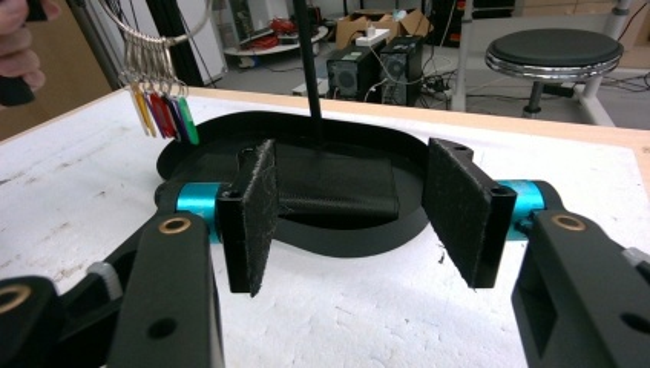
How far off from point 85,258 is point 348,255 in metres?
0.23

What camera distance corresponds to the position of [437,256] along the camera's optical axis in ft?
0.79

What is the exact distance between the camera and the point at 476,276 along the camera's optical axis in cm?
8.7

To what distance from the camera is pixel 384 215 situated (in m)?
0.24

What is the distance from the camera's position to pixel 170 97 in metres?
0.29

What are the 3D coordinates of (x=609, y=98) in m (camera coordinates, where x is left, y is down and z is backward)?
(-1.392, -0.419, -1.612)

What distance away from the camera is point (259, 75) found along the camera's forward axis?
8.588 feet

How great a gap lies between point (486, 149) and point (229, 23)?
2.88 m

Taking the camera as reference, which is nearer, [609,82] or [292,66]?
[609,82]

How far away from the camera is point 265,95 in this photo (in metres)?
0.59

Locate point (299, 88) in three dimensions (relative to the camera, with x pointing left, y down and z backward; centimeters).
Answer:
(14.2, -55.6, -192.0)

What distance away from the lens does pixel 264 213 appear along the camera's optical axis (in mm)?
99

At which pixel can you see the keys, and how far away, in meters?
[163,114], 0.303 meters

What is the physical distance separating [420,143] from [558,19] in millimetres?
1578

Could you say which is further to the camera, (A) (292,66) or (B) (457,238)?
(A) (292,66)

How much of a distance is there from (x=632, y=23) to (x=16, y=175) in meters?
2.50

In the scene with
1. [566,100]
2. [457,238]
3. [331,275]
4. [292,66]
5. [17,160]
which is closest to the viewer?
[457,238]

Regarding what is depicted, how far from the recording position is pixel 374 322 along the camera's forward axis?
0.21m
